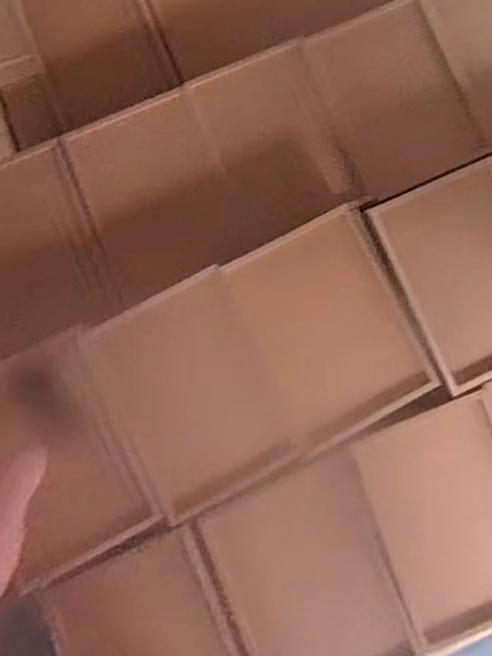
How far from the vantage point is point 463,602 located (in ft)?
1.552

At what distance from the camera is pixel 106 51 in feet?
1.597

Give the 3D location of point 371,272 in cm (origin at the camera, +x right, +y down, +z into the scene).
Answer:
(9.9, -4.6, 44.7)

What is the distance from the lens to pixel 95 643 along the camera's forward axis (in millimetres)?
499

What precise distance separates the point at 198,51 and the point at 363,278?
257 mm

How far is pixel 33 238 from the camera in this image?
478 millimetres

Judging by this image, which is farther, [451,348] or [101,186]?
[451,348]

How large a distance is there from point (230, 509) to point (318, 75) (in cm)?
34.7

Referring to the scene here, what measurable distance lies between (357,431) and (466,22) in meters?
0.358

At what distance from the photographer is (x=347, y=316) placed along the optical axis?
1.493ft

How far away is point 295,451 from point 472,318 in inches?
8.56

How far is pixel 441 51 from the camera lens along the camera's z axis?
448 mm

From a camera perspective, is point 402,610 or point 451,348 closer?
point 402,610

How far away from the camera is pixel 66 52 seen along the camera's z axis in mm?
483

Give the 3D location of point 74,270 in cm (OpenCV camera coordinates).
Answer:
(-13.6, -5.3, 48.9)

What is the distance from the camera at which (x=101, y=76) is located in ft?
1.613

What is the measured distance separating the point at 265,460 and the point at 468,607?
18.2 cm

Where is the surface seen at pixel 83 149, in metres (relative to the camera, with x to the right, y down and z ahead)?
(-0.130, -0.147, 0.460)

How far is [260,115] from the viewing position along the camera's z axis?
0.465m

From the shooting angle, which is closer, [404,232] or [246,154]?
[246,154]

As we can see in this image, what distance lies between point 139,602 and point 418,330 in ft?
0.955
